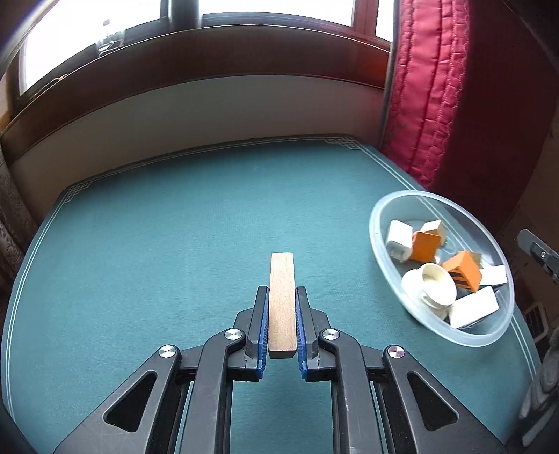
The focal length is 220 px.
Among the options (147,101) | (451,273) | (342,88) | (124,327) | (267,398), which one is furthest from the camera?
(342,88)

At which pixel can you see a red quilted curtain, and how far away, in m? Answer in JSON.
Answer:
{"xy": [429, 88], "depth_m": 0.242}

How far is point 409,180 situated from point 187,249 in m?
0.393

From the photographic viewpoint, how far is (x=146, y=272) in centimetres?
19.6

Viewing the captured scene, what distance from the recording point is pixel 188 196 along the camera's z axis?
0.949 feet

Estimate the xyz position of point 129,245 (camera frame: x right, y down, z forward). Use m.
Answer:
(-0.187, 0.011, 0.220)

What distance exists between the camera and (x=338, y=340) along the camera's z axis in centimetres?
7.4

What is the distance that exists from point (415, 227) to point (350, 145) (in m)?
0.277

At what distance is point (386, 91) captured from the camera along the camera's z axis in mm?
341

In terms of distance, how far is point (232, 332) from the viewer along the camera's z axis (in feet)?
0.258

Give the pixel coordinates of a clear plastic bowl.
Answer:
(377, 223)

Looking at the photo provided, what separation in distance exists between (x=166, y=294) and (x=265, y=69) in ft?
1.387

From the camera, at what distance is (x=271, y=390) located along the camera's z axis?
129mm

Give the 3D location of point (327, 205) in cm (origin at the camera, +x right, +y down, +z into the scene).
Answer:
(6.4, -4.1, 28.2)

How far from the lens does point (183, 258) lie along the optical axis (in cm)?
21.2

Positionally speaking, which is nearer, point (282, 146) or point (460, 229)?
point (460, 229)

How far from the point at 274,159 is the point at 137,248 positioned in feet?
0.890

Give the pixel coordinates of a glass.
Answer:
(110, 40)

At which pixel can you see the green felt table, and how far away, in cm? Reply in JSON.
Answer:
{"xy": [174, 226], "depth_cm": 24.5}

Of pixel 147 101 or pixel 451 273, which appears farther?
pixel 147 101

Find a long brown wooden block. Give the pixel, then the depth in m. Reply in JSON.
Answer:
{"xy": [282, 300], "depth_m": 0.110}

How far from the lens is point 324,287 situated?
195 millimetres
